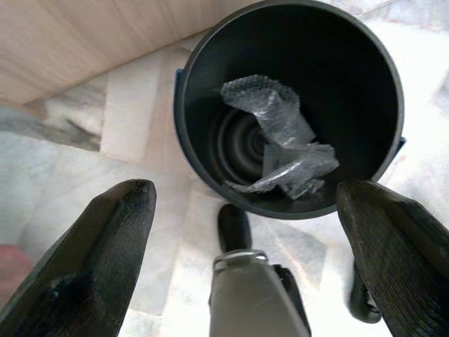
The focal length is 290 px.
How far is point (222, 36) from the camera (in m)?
0.382
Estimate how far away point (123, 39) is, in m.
0.521
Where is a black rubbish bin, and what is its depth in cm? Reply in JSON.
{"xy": [378, 77], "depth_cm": 38.2}
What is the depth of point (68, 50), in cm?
48.6
